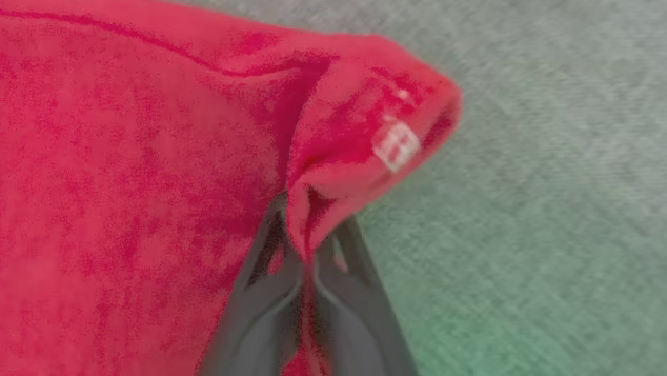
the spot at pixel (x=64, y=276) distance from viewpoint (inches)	3.9
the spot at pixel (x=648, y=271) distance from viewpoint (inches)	4.7
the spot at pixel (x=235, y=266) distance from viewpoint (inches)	4.1
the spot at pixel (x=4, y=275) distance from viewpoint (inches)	3.9
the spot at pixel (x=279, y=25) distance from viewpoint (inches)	4.1
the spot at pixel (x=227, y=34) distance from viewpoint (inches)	3.9
